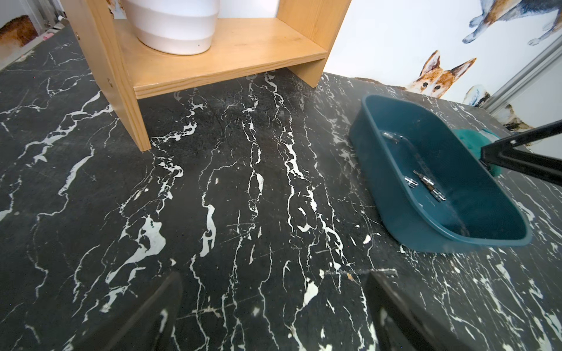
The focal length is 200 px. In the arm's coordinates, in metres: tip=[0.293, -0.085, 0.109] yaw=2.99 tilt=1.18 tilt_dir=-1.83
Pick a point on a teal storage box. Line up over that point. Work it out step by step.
Teal storage box: at (473, 221)
Spot straight below the gripper: (245, 310)
Error right in the picture ≈ 0.308 m
Error up in the picture ≈ 0.103 m
Picture right, in the arm's axes = (cos(yaw), sin(yaw)) = (cos(2.99), sin(2.99)) = (-0.989, 0.151)
Picture up, in the arm's axes = (-sin(yaw), cos(yaw)) = (-0.151, -0.989)
Move = error right * picture right + error up * picture up = 0.308 * (-0.989, 0.151) + 0.103 * (-0.151, -0.989) = (-0.320, -0.055) m
New position = tip + move = (0.293, -0.085) + (-0.320, -0.055) = (-0.027, -0.140) m
Distance to move = sqrt((-0.320)^2 + (-0.055)^2) = 0.325 m
Lined up before moving (within 0.02 m)? 0.325 >= 0.02, so no
